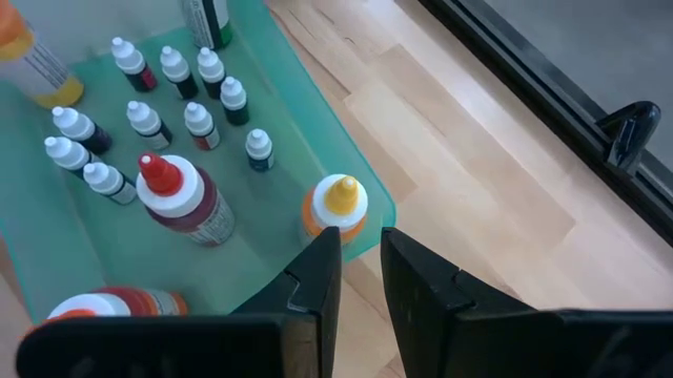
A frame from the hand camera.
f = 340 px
I'm wondering whether the yellow cap is less wide than 0.03 meters. Yes or no?

Yes.

Depth reading at the tall orange bottle located at [32, 68]?

0.215 meters.

